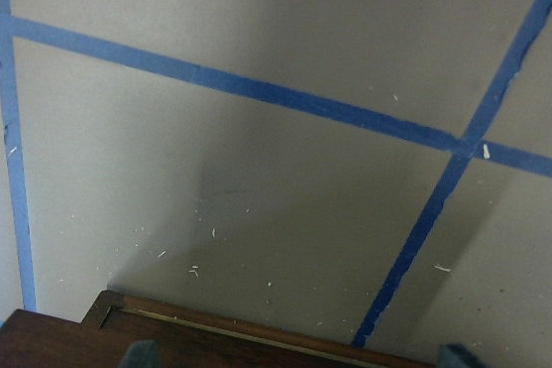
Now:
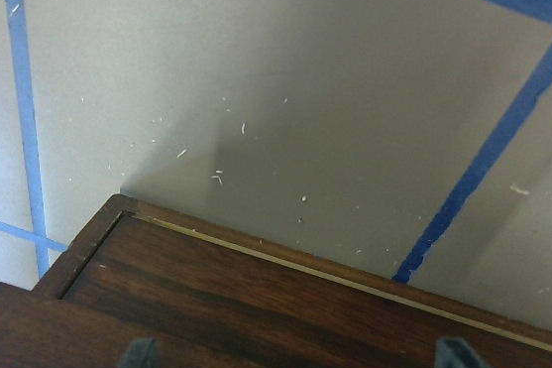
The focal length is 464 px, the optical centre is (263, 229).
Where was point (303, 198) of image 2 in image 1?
[269, 284]
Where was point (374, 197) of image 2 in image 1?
[327, 280]
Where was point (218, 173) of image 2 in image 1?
[194, 268]
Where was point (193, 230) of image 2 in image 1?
[175, 317]
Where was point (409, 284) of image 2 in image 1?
[365, 347]
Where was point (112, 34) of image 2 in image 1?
[98, 166]
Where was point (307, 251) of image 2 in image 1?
[276, 326]
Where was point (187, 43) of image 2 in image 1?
[163, 171]
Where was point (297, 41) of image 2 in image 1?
[253, 168]
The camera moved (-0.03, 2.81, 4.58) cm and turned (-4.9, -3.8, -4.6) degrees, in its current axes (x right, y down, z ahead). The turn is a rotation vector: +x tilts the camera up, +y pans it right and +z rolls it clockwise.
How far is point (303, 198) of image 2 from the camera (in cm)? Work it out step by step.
In image 1: (269, 284)
Lens distortion: small
Without the rotation = (269, 284) rotated by (4.9, 3.8, 4.6) degrees = (297, 246)
Parallax in y = 246 - 198 = 48 px
Pixels from centre = 246 - 229 = 17 px
Depth = (focal length * move down - pixels from centre * move ahead) / parallax = (464 * 2.81 - 17 * 4.58) / 48 = (1303.84 - 77.86) / 48 = 1225.98 / 48 = 25.5 cm
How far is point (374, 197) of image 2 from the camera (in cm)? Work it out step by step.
In image 1: (327, 280)
Lens distortion: small
Without the rotation = (327, 280) rotated by (4.9, 3.8, 4.6) degrees = (355, 247)
Parallax in y = 247 - 197 = 50 px
Pixels from centre = 247 - 229 = 18 px
Depth = (focal length * move down - pixels from centre * move ahead) / parallax = (464 * 2.81 - 18 * 4.58) / 50 = (1303.84 - 82.44) / 50 = 1221.4 / 50 = 24.4 cm
